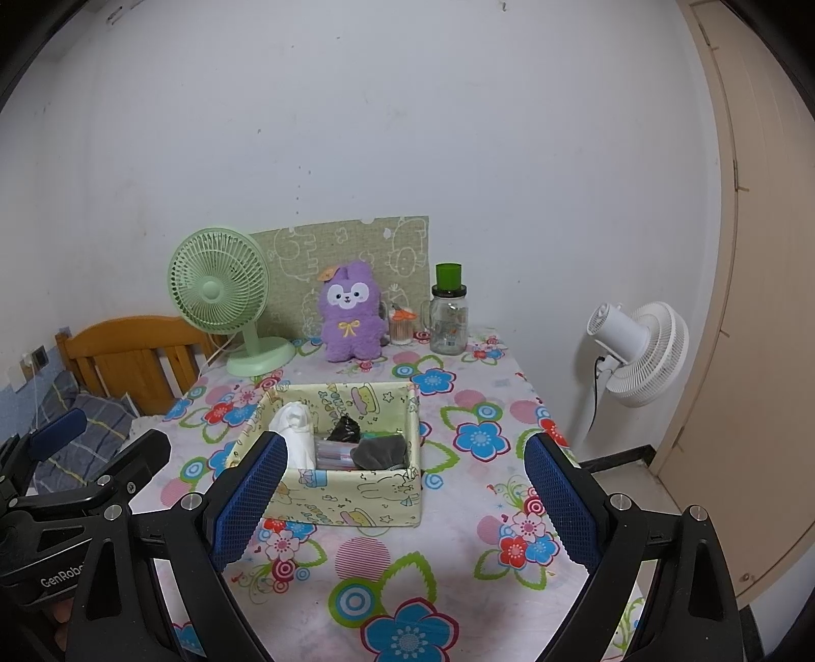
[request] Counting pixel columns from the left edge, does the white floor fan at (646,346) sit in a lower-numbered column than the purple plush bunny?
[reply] no
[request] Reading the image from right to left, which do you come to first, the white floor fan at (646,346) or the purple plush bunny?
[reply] the white floor fan
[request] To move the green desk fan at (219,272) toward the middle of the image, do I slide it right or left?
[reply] right
